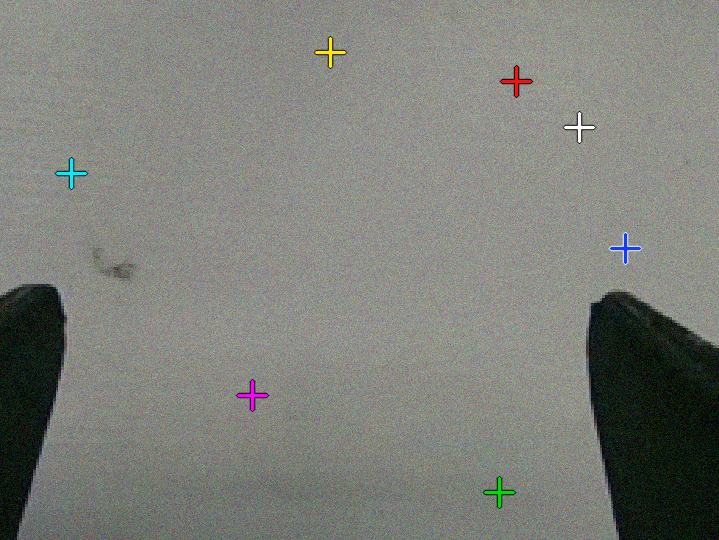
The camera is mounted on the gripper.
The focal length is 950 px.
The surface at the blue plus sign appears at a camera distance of 15.4 in.
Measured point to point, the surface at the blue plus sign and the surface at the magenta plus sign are 6.4 in apart.
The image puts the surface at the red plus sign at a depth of 14.4 in.
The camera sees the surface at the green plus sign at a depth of 15.7 in.
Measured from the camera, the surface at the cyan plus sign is 13.1 in away.
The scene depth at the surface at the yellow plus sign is 13.7 in.
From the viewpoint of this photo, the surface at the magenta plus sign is 14.4 in away.
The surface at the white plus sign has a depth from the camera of 14.8 in.
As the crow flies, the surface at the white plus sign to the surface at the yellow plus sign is 4.2 in.
